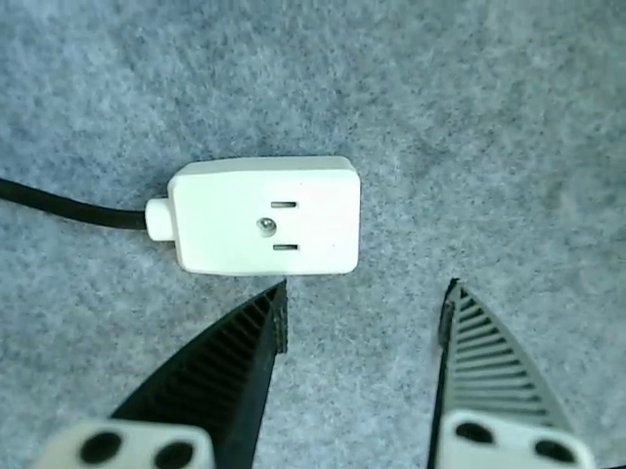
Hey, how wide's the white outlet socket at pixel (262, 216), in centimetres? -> around 3.2 cm
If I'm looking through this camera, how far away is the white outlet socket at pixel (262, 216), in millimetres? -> around 116 mm
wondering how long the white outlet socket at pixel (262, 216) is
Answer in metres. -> around 0.057 m
